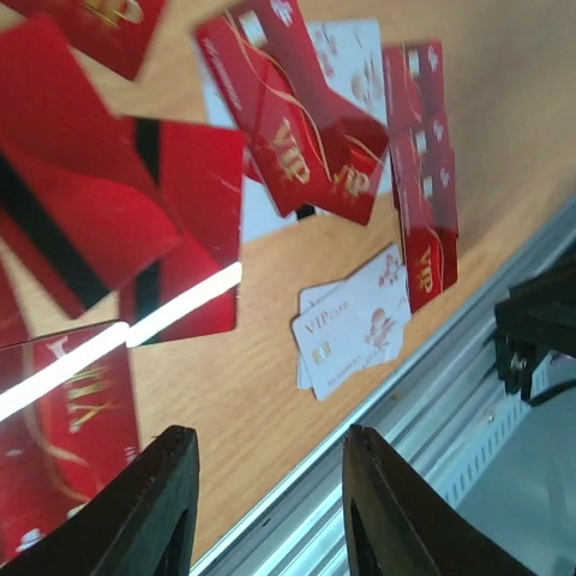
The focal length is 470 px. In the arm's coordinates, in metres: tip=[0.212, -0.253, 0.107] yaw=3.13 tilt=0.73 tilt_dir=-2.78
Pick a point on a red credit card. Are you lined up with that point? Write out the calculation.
Red credit card: pixel (112, 30)
Where the gripper would land if lowered vertically: (95, 331)
Error right in the image ~ 0.011 m
Error up in the image ~ 0.103 m
Image right, in the arm's axes = (cos(yaw), sin(yaw)) = (cos(3.13), sin(3.13)) = (-1.000, 0.012)
Image up, in the arm's axes = (-sin(yaw), cos(yaw)) = (-0.012, -1.000)
Move = error right * image right + error up * image up = 0.011 * (-1.000, 0.012) + 0.103 * (-0.012, -1.000) = (-0.012, -0.103) m
Target = tip + move = (0.212, -0.253) + (-0.012, -0.103) = (0.200, -0.356) m
Distance to move = sqrt((-0.012)**2 + (-0.103)**2) = 0.104 m
Lined up (within 0.02 m)? 0.104 >= 0.02, so no
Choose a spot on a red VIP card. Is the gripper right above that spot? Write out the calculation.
Red VIP card: pixel (5, 113)
Where the gripper would land if lowered vertically: (95, 331)
Error right in the image ~ -0.023 m
Error up in the image ~ 0.074 m
Image right, in the arm's axes = (cos(yaw), sin(yaw)) = (cos(3.13), sin(3.13)) = (-1.000, 0.012)
Image up, in the arm's axes = (-sin(yaw), cos(yaw)) = (-0.012, -1.000)
Move = error right * image right + error up * image up = -0.023 * (-1.000, 0.012) + 0.074 * (-0.012, -1.000) = (0.022, -0.074) m
Target = tip + move = (0.212, -0.253) + (0.022, -0.074) = (0.234, -0.327) m
Distance to move = sqrt(0.022**2 + (-0.074)**2) = 0.077 m
Lined up (within 0.02 m)? 0.077 >= 0.02, so no
